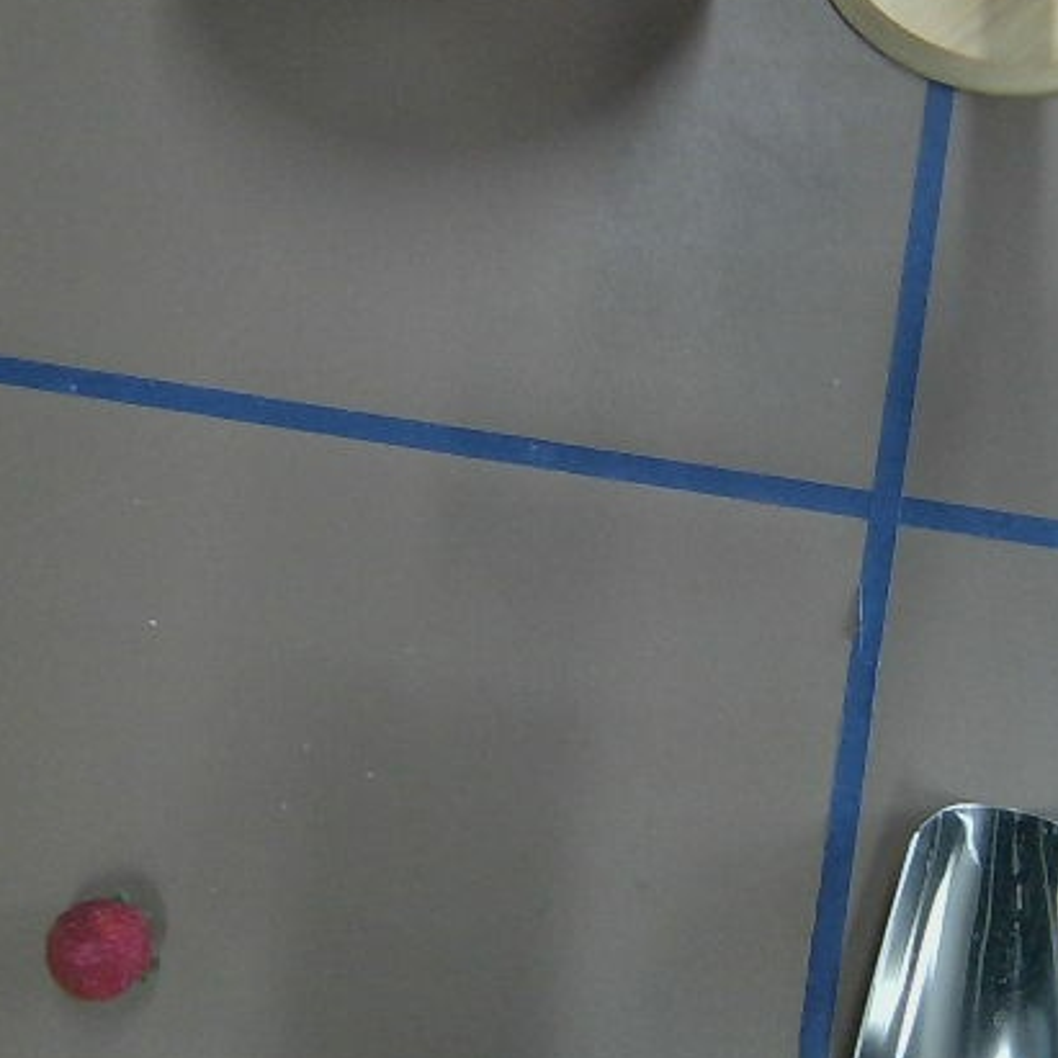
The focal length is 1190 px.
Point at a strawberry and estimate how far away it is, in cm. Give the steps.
Location: (99, 946)
Opposite edges: (100, 899), (100, 1000)
Apparent size = 1000 - 899 = 101 px
Real size ≈ 3.0 cm
Distance = focal length · real size / apparent size = 1190 · 3.0 / 101 = 35.3 cm
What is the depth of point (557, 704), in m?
0.402
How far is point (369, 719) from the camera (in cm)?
40.2
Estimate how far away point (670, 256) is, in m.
0.426
